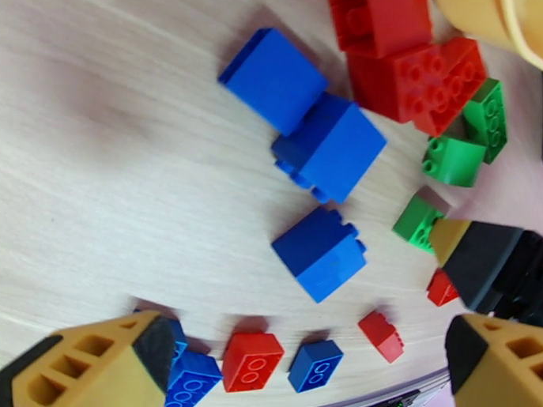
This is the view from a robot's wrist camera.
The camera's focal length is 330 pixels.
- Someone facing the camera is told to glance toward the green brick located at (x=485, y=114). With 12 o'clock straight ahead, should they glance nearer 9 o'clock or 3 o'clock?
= 9 o'clock
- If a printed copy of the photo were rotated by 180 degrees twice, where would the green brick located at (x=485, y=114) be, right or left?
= right
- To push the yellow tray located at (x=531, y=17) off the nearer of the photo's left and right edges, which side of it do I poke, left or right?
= left
